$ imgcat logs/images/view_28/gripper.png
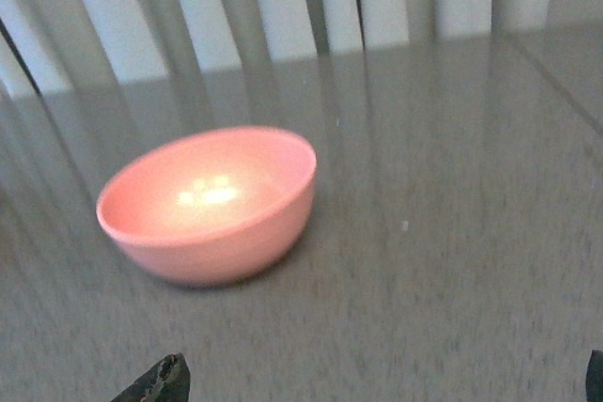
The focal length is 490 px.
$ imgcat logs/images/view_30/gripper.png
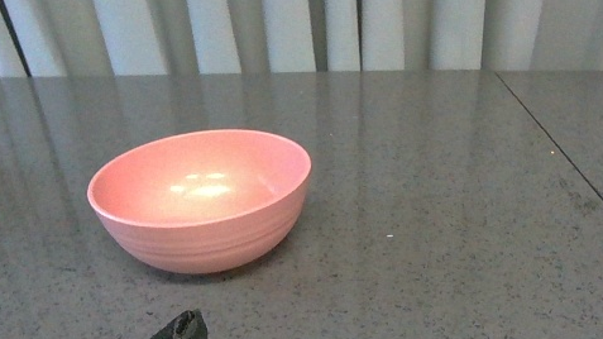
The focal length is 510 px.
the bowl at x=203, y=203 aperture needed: 12 cm.
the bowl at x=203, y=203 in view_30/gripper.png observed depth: 38 cm.
